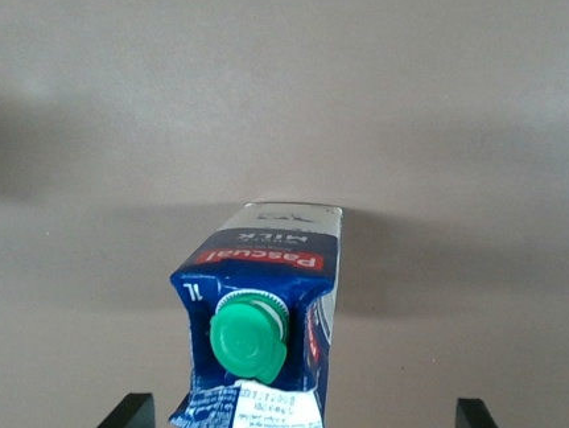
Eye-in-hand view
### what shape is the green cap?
round, with a small tab

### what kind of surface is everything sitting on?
it's a plain, smooth greyish-beige surface.

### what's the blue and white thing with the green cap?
a carton of milk

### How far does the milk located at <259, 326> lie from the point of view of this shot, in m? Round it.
Roughly 0.20 m

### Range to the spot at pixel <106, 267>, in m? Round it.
Roughly 0.42 m

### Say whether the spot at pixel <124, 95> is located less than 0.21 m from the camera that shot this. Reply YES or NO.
NO

